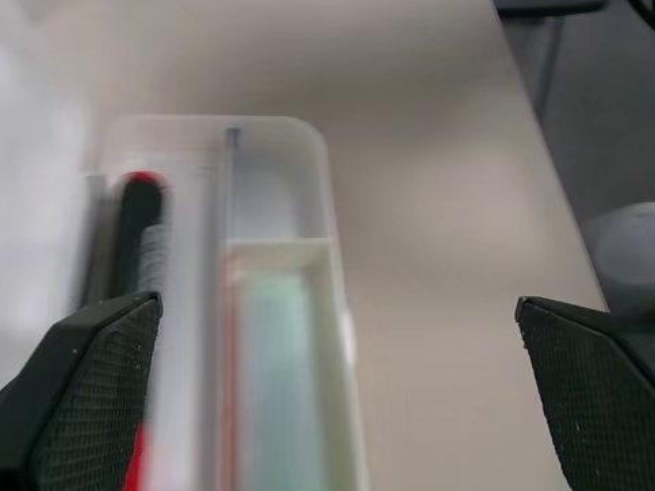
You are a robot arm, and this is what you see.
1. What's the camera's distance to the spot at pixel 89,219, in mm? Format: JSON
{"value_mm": 176}
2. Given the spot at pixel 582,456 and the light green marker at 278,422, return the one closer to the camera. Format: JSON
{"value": "spot at pixel 582,456"}
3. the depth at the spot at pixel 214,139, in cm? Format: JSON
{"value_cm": 21.7}
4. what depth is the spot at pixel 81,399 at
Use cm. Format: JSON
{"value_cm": 6.5}
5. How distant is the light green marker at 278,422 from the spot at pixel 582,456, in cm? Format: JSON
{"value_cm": 9.8}
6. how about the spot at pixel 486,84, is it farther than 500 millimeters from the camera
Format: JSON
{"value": false}
